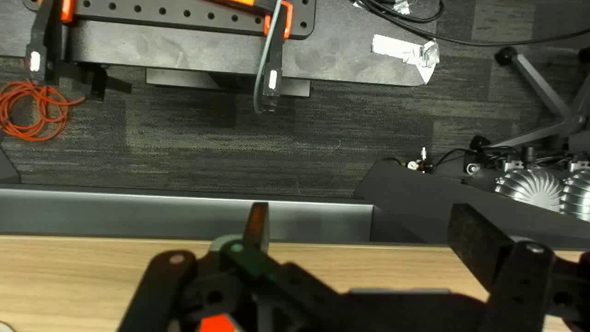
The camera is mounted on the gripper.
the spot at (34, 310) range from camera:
31.6 centimetres.
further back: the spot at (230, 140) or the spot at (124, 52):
The spot at (230, 140).
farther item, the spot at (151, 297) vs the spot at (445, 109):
The spot at (445, 109).
